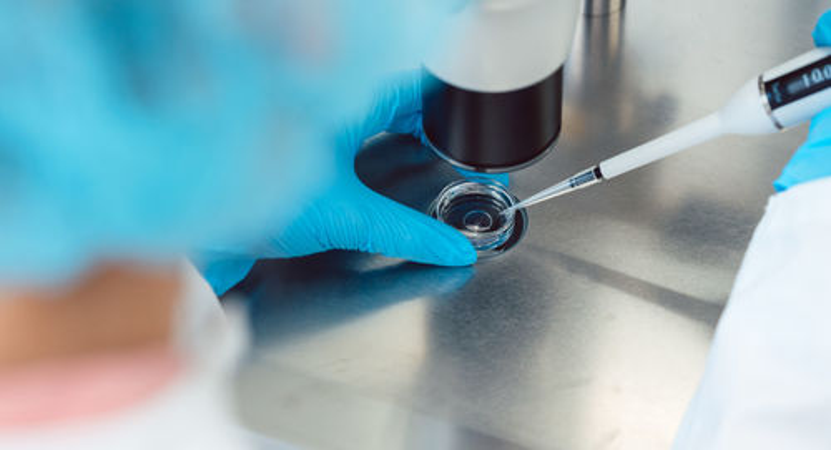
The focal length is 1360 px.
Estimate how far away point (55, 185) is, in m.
0.321
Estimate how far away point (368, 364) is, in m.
0.492
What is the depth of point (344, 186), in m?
0.504
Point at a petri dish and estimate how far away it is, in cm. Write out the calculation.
Position in the image: (479, 213)
Opposite edges: (441, 191), (517, 238)
Size in pixels = sqrt((517 - 441)**2 + (238 - 191)**2) = 89 px
Actual size ~ 3.5 cm
Distance from the camera = focal length * actual size / size in pixels = 1360 * 3.5 / 89 = 53.5 cm
